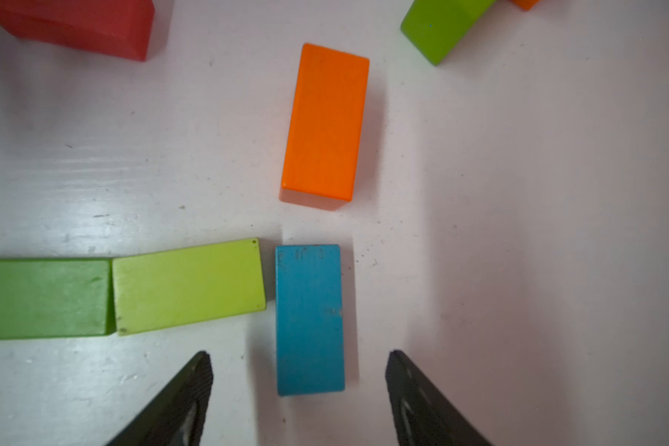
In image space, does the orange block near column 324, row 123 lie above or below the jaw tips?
above
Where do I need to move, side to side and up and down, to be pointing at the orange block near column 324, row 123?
0.008 m to the right, 0.076 m up
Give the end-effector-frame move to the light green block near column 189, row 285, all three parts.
0.048 m to the left, 0.019 m up, 0.019 m forward
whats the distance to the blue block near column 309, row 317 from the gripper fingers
0.018 m
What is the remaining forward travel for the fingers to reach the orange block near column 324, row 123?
0.045 m
